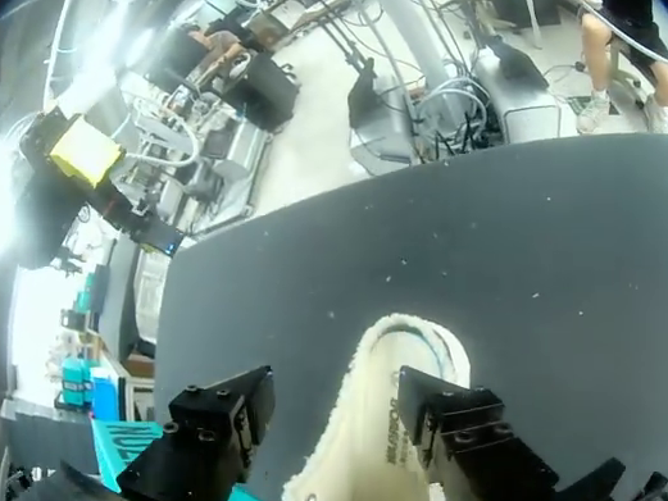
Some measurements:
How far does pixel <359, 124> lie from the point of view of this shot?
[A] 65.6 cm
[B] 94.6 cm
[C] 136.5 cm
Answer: B
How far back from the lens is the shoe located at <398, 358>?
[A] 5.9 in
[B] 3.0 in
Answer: A
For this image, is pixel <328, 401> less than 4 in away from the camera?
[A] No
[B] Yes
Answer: A
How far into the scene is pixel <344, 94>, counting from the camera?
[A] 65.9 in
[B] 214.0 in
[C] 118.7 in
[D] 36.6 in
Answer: A
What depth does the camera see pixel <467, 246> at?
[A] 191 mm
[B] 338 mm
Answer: A
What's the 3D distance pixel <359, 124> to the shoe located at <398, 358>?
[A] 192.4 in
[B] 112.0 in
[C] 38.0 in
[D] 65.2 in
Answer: C
